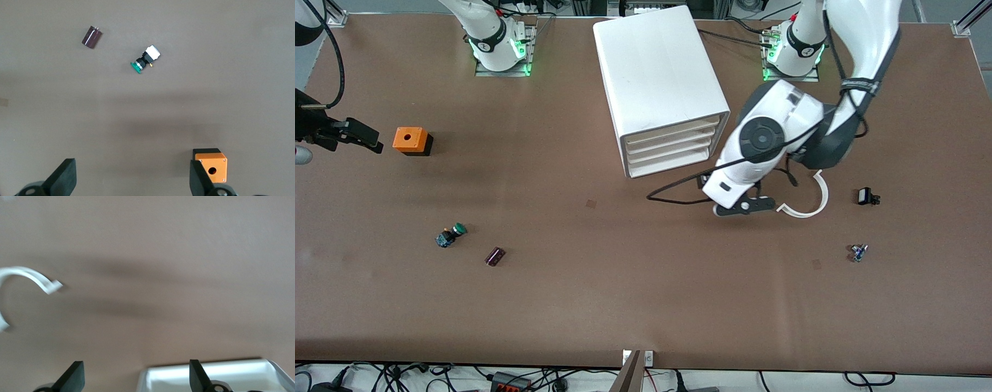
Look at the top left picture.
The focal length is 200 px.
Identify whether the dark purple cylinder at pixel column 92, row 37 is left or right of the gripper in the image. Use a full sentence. Relative to the gripper, the dark purple cylinder at pixel column 92, row 37 is on the left.
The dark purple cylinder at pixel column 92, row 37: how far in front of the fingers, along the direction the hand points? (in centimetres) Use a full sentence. Moving straight along its axis, the tool tip reaches the level of the dark purple cylinder at pixel column 92, row 37 after 35.8 cm.
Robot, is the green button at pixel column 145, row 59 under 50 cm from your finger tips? Yes.
